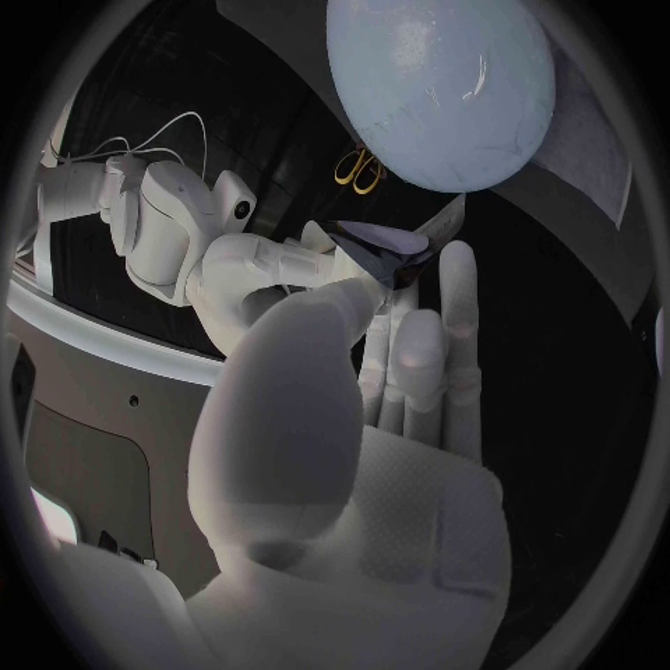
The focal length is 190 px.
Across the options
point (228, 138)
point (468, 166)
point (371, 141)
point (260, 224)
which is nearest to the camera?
point (468, 166)

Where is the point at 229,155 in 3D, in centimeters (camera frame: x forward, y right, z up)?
(78.0, -59.5, 80.5)

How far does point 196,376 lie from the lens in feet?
4.183

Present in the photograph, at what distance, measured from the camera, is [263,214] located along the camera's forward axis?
106.7cm

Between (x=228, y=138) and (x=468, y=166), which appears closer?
(x=468, y=166)

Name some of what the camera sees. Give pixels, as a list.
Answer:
- packet [385, 250]

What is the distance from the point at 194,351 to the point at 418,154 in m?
1.798

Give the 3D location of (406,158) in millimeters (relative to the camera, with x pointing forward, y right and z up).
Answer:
(102, 48, 96)

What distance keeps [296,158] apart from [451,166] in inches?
46.16

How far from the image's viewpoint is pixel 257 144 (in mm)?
806

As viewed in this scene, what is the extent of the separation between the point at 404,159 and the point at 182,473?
1.486 metres

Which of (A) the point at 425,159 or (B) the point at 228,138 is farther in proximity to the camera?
(B) the point at 228,138

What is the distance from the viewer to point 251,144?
0.795 m

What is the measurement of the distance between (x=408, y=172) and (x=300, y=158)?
1.140 metres

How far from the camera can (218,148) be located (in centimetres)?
72.8

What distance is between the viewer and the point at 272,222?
1125mm

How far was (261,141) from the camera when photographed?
0.804 metres

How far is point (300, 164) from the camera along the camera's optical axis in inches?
37.64
